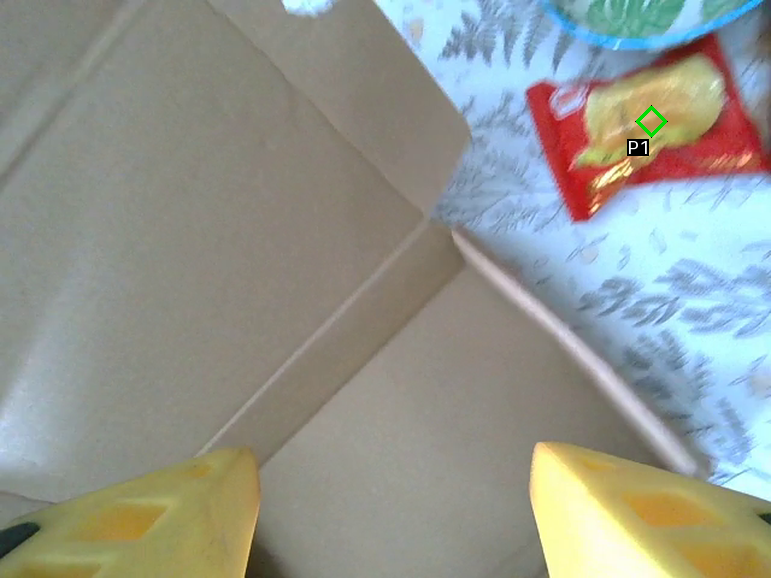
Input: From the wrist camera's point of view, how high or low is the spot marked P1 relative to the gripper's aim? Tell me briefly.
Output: 49 millimeters up in the tool frame.
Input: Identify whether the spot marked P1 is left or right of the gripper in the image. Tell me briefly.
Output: Right!
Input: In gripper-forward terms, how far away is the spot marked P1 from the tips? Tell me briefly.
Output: 175 millimeters or so.
